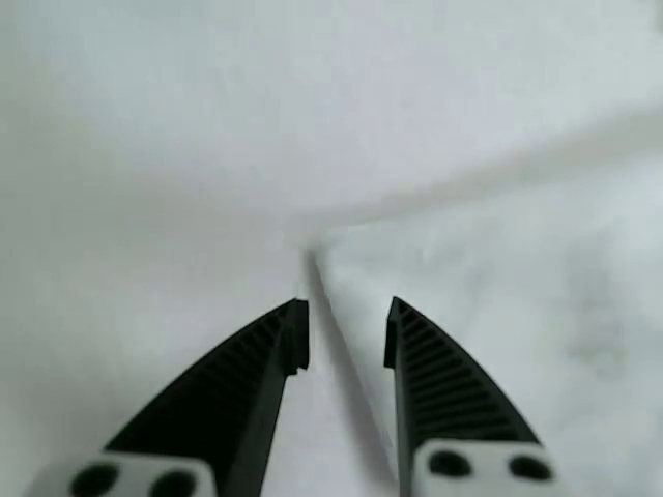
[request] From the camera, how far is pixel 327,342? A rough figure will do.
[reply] Approx. 7 inches
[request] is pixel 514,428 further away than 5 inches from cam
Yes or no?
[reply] No
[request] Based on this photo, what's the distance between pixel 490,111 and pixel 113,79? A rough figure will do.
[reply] Approx. 5 inches
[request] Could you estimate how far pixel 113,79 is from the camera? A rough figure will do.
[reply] Approx. 6 inches
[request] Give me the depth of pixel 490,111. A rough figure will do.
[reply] Approx. 6 inches
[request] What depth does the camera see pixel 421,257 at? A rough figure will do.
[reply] Approx. 7 inches
